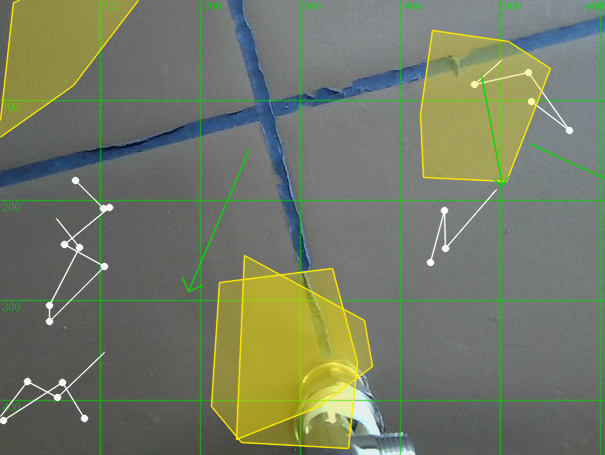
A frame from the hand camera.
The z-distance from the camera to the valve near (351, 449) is 0.17 m.
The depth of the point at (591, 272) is 0.31 m.
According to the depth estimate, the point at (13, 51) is 0.31 m from the camera.
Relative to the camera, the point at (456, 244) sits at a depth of 0.31 m.
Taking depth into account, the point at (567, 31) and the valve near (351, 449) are 0.30 m apart.
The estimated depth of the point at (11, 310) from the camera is 0.30 m.
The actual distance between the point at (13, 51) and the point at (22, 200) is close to 0.10 m.
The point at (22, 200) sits 0.31 m from the camera.
